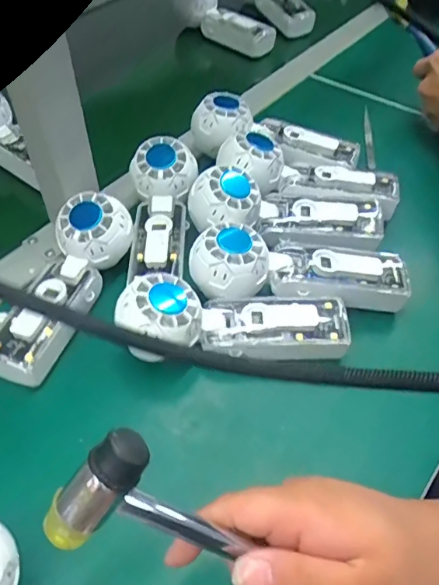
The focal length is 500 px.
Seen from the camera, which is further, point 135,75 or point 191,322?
point 135,75

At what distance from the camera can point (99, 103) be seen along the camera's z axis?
2.821 feet

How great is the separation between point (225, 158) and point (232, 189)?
0.189ft

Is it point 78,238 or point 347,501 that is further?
point 78,238

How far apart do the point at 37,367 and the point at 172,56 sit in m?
0.613

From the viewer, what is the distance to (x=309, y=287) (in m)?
0.393

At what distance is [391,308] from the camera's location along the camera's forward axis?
16.17 inches

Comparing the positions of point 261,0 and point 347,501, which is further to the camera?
point 261,0

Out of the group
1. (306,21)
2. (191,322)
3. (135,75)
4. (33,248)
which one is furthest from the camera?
(135,75)

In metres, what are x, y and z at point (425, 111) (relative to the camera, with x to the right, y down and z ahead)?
(0.225, -0.197, 0.572)

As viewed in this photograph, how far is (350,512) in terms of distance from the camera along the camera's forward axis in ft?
0.759

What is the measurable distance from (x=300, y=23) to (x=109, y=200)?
496 mm

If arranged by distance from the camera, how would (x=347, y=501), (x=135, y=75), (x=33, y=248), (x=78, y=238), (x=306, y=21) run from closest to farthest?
(x=347, y=501) → (x=78, y=238) → (x=33, y=248) → (x=306, y=21) → (x=135, y=75)

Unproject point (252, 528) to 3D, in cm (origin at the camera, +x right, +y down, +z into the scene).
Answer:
(1.6, 11.6, 23.8)

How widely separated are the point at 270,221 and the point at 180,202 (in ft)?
0.273

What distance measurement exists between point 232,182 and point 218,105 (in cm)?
13.3

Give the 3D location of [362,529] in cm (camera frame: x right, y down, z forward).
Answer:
(6.6, 11.0, 22.6)

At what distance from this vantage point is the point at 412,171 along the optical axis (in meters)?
0.544

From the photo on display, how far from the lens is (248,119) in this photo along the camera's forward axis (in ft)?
1.681

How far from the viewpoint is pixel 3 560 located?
24.2 cm

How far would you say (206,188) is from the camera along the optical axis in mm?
429

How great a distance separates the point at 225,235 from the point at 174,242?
0.187 ft

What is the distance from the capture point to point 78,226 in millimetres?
405
